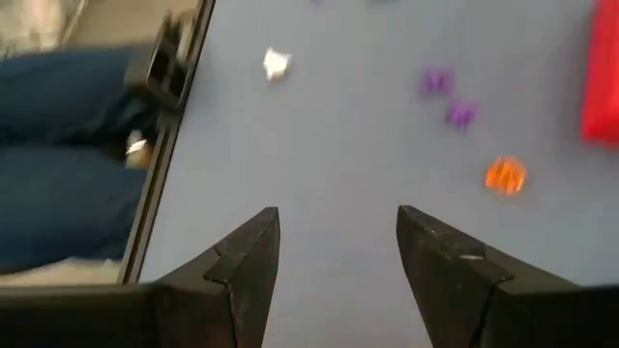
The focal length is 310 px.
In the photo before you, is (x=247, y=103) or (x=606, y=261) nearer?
(x=606, y=261)

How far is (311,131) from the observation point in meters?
0.276

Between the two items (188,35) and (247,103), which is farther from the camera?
(188,35)

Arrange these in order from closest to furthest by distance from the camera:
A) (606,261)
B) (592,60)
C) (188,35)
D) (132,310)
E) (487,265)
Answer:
(132,310) → (487,265) → (606,261) → (592,60) → (188,35)

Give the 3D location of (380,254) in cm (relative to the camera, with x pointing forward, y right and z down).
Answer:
(23.1, 5.4, 6.0)

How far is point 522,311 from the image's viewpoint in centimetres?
5.2

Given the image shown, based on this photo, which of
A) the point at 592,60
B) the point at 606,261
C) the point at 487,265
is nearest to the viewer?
the point at 487,265

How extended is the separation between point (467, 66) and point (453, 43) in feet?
0.087

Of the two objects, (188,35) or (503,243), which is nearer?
(503,243)

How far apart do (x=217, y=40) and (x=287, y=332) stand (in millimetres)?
290

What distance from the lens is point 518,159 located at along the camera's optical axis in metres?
0.232

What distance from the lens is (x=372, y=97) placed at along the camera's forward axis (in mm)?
273

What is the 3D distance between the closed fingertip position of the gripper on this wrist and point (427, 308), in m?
0.038

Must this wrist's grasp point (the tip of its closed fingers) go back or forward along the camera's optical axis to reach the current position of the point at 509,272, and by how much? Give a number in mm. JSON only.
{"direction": "back", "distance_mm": 47}

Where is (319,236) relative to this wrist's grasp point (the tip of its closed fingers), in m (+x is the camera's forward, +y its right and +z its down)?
(0.136, -0.001, 0.031)

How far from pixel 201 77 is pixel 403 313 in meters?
0.283

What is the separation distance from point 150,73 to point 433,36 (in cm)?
25.0

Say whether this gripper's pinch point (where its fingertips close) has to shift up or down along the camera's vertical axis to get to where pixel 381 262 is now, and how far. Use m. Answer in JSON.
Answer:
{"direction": "down", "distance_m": 0.047}

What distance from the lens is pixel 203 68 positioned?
32.5cm

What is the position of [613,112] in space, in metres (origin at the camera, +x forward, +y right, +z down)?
(0.184, 0.181, -0.035)

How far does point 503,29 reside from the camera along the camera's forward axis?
10.51 inches

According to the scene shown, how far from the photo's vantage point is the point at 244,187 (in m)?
0.272

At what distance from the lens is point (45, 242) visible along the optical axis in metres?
0.450

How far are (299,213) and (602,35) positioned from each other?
0.258 m

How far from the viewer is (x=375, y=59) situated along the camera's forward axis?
284mm

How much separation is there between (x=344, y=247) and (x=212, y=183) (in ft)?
0.426

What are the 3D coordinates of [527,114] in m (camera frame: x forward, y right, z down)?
(0.241, 0.170, -0.045)
